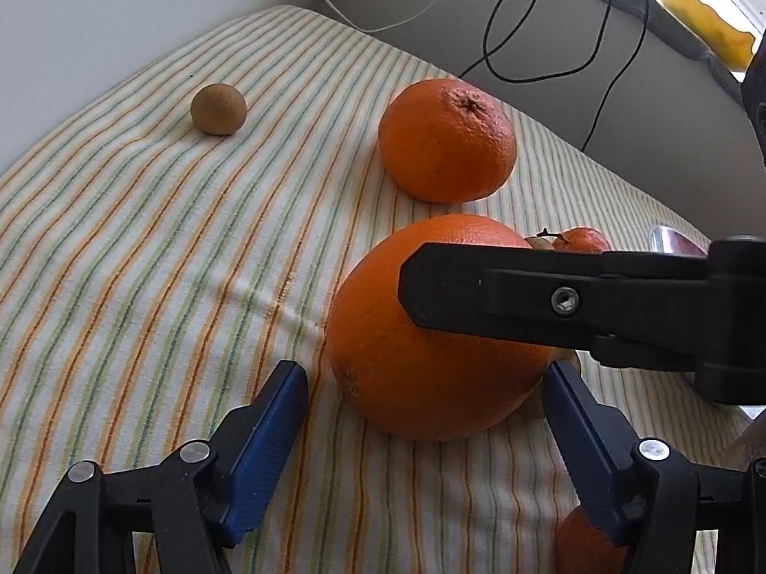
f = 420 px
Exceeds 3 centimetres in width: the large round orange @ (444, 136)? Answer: Yep
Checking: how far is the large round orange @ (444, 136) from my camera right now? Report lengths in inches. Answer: 7.5 inches, roughly.
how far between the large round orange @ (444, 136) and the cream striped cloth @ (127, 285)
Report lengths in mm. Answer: I get 147 millimetres.
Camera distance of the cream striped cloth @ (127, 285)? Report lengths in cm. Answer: Close to 11.1 centimetres.
